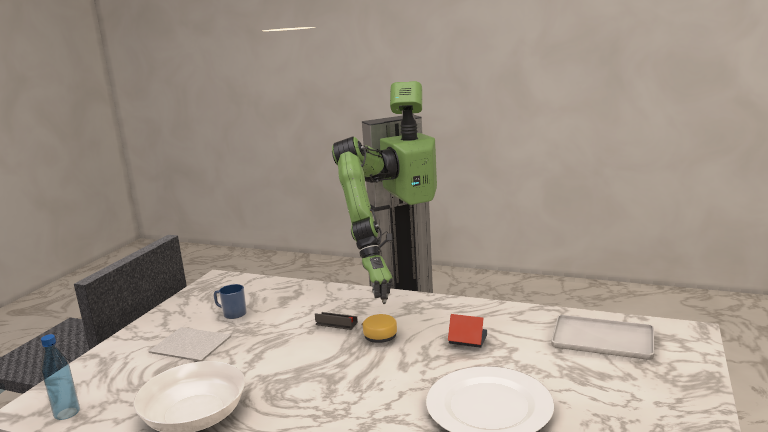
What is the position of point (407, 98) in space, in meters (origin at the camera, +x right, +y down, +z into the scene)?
(0.086, -0.431, 2.355)

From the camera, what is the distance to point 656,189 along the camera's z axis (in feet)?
12.447

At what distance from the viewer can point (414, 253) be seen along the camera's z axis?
9.115 feet

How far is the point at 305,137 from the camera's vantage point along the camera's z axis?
14.892 feet

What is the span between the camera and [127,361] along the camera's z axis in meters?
1.964

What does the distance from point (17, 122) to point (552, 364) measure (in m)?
3.974

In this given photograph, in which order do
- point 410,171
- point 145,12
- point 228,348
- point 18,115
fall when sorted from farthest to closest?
point 145,12, point 18,115, point 410,171, point 228,348

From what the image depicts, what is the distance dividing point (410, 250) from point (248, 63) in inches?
93.92

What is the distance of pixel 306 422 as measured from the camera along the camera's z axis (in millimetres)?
1620

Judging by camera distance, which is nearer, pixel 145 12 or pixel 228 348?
pixel 228 348

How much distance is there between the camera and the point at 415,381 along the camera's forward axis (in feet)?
5.787

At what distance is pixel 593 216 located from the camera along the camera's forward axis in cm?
397.9

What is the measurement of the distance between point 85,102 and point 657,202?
4.056m

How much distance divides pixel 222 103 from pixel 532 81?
2.239m

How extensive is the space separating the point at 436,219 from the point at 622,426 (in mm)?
2891

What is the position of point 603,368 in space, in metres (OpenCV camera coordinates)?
(0.604, 0.419, 1.767)

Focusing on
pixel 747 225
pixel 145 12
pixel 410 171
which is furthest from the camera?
pixel 145 12

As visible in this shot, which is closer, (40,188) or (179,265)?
(179,265)

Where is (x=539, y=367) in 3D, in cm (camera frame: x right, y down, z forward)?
(43.4, 42.3, 179.1)

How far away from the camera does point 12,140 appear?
4.262 metres

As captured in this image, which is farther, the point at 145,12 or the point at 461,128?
the point at 145,12

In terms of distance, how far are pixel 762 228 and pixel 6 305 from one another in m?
4.744

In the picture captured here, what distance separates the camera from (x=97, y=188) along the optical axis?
4.960m
